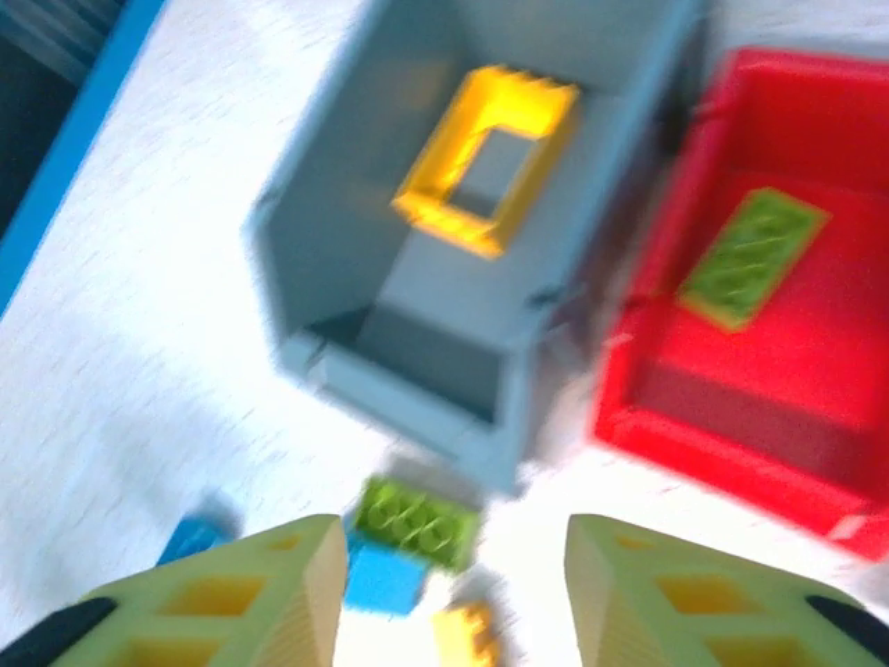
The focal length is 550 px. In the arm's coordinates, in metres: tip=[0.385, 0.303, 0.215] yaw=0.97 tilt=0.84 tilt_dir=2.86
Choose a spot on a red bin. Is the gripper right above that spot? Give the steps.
Red bin: at (834, 459)
Spot straight below the gripper: (587, 526)
Gap right in the image ≈ 0.112 m
Gap up in the image ≈ 0.027 m
Image right, in the arm's axes = (cos(yaw), sin(yaw)) = (cos(0.97), sin(0.97)) = (0.565, 0.825)
Image up, in the arm's axes = (-sin(yaw), cos(yaw)) = (-0.825, 0.565)
Move = gap right · image right + gap up · image up = 0.112 · (0.565, 0.825) + 0.027 · (-0.825, 0.565) = (0.041, 0.108) m
Target = tip + move = (0.385, 0.303) + (0.041, 0.108) = (0.426, 0.411) m
Length of the move = √(0.041² + 0.108²) = 0.116 m
Lined up (within 0.02 m)? 0.116 ≥ 0.02, so no
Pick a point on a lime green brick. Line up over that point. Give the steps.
Lime green brick: at (752, 257)
Spot straight below the gripper: (587, 526)
Gap right in the image ≈ 0.092 m
Gap up in the image ≈ 0.121 m
Image right, in the arm's axes = (cos(yaw), sin(yaw)) = (cos(0.97), sin(0.97)) = (0.565, 0.825)
Image up, in the arm's axes = (-sin(yaw), cos(yaw)) = (-0.825, 0.565)
Move = gap right · image right + gap up · image up = 0.092 · (0.565, 0.825) + 0.121 · (-0.825, 0.565) = (-0.048, 0.144) m
Target = tip + move = (0.385, 0.303) + (-0.048, 0.144) = (0.337, 0.447) m
Length of the move = √((-0.048)² + 0.144²) = 0.152 m
Lined up before the move (within 0.02 m)? 0.152 ≥ 0.02, so no
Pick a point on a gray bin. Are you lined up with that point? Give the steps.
Gray bin: at (318, 207)
Spot straight below the gripper: (587, 526)
Gap right in the image ≈ -0.108 m
Gap up in the image ≈ 0.154 m
Image right, in the arm's axes = (cos(yaw), sin(yaw)) = (cos(0.97), sin(0.97)) = (0.565, 0.825)
Image up, in the arm's axes = (-sin(yaw), cos(yaw)) = (-0.825, 0.565)
Move = gap right · image right + gap up · image up = -0.108 · (0.565, 0.825) + 0.154 · (-0.825, 0.565) = (-0.188, -0.002) m
Target = tip + move = (0.385, 0.303) + (-0.188, -0.002) = (0.197, 0.301) m
Length of the move = √((-0.188)² + (-0.002)²) = 0.188 m
Lined up (within 0.02 m)? 0.188 ≥ 0.02, so no
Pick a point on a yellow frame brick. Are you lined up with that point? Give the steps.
Yellow frame brick: at (486, 160)
Spot straight below the gripper: (587, 526)
Gap right in the image ≈ -0.041 m
Gap up in the image ≈ 0.221 m
Image right, in the arm's axes = (cos(yaw), sin(yaw)) = (cos(0.97), sin(0.97)) = (0.565, 0.825)
Image up, in the arm's axes = (-sin(yaw), cos(yaw)) = (-0.825, 0.565)
Move = gap right · image right + gap up · image up = -0.041 · (0.565, 0.825) + 0.221 · (-0.825, 0.565) = (-0.205, 0.091) m
Target = tip + move = (0.385, 0.303) + (-0.205, 0.091) = (0.180, 0.394) m
Length of the move = √((-0.205)² + 0.091²) = 0.224 m
Lined up (within 0.02 m)? 0.224 ≥ 0.02, so no
